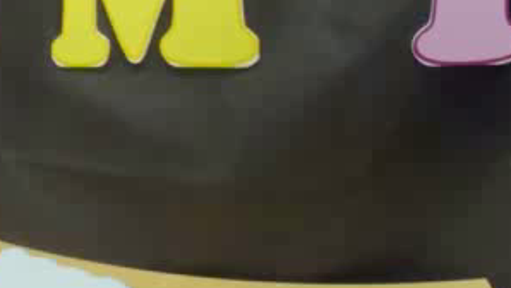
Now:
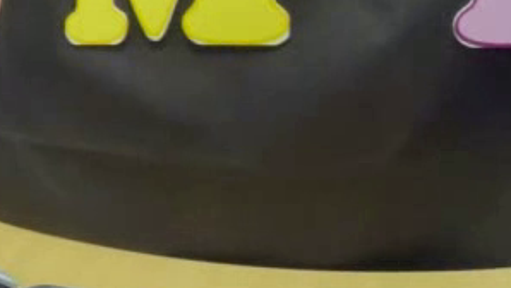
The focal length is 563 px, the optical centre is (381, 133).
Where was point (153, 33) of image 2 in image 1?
[133, 56]
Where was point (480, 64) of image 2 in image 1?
[441, 82]
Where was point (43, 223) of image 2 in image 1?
[29, 238]
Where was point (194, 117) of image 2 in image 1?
[172, 136]
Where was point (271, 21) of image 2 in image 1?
[242, 44]
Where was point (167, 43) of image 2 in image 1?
[146, 66]
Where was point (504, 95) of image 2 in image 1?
[465, 111]
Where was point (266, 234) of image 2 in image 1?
[243, 247]
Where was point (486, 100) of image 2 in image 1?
[447, 116]
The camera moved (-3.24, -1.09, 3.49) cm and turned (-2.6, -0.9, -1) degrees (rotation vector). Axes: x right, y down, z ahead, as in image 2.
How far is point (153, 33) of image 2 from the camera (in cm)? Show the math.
In image 1: (133, 56)
Lens distortion: too large to triangulate
Depth ≈ 72.2 cm
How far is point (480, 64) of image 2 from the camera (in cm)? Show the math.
In image 1: (441, 82)
Lens distortion: too large to triangulate
Depth ≈ 73.4 cm
